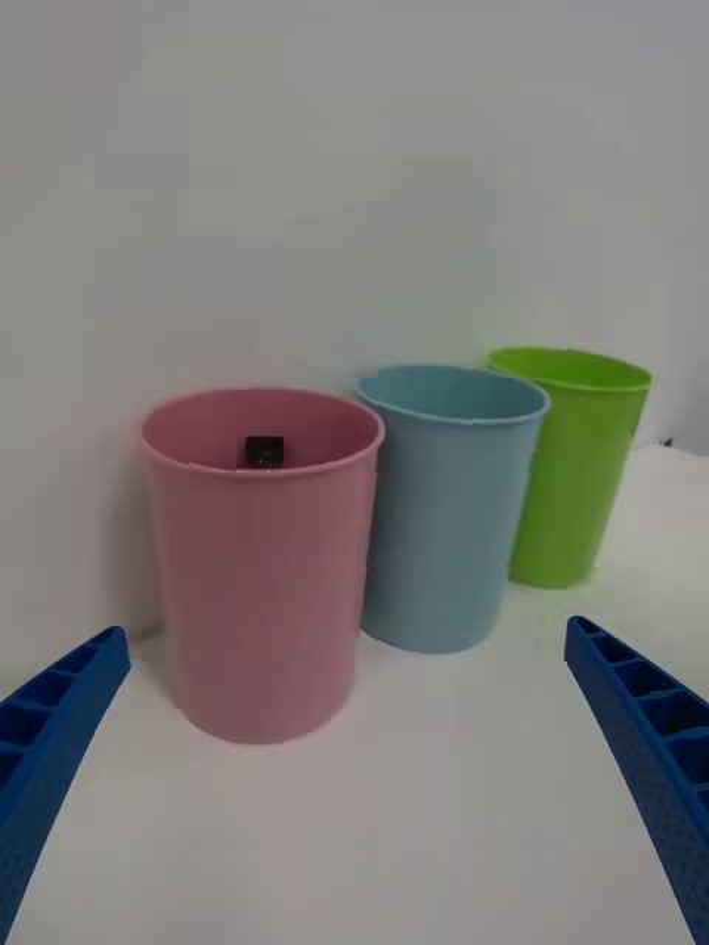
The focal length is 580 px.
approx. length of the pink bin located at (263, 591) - 267mm
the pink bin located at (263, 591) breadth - 140mm
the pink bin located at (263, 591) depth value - 361mm
